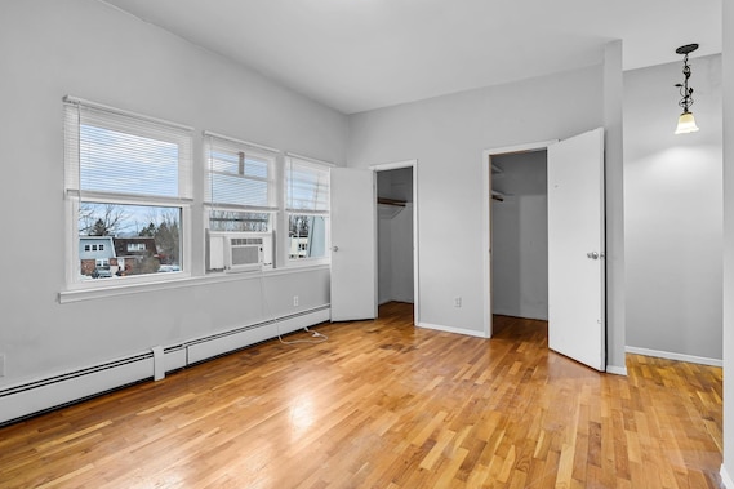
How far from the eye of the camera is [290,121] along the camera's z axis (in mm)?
4414

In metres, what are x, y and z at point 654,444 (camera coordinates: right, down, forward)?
(1.62, 1.12, 2.20)

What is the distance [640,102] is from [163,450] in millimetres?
4917

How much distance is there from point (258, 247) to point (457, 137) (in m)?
2.70

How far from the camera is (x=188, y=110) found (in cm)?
325

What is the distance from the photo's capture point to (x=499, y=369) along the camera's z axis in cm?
335

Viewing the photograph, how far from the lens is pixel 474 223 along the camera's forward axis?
14.6 ft

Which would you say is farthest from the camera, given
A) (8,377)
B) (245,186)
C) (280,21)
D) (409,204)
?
(409,204)

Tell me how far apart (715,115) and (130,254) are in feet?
17.2

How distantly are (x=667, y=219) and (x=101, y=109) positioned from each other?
5.01m

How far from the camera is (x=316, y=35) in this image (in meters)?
3.18

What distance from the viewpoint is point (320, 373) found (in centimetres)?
315

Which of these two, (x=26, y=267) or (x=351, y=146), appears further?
(x=351, y=146)

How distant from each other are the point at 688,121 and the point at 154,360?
190 inches

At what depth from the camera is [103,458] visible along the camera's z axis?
191cm

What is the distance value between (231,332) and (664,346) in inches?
166

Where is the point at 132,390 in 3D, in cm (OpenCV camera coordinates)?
(-178, 110, 274)

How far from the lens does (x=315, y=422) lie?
2339 mm

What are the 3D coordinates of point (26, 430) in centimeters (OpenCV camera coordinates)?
(-204, 111, 215)

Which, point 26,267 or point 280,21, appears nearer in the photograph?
point 26,267

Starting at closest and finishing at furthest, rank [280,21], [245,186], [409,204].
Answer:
1. [280,21]
2. [245,186]
3. [409,204]

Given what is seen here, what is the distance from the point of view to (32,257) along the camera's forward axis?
231 cm

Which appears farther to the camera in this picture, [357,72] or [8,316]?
[357,72]
